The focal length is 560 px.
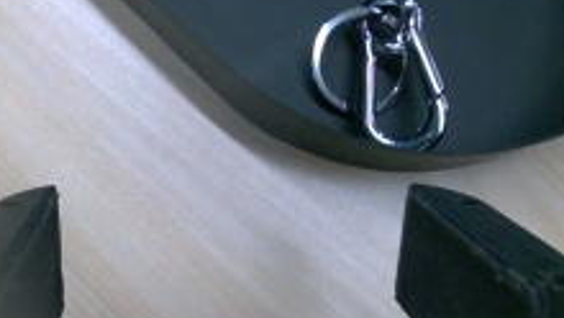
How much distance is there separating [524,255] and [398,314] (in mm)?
88

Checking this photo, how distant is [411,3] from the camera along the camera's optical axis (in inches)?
6.52

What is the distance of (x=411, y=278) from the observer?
10.0cm

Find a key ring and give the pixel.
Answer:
[385, 75]

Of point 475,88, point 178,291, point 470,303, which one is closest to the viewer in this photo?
point 470,303

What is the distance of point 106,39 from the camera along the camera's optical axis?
0.165 metres

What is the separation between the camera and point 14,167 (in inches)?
6.09

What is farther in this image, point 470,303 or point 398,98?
point 398,98

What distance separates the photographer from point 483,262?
0.266ft

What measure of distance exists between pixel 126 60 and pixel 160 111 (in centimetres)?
1.9

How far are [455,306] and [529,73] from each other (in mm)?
111

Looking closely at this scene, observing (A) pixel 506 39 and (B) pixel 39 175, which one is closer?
(B) pixel 39 175

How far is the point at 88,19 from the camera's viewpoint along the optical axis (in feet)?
0.542

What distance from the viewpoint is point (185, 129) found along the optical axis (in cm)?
16.3

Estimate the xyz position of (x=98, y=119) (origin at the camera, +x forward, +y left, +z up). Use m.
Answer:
(0.160, 0.055, 0.012)

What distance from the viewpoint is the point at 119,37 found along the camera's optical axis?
0.165 meters

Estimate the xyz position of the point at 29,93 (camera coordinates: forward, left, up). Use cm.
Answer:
(15.9, 7.6, 2.0)

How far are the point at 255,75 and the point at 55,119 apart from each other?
0.061 metres
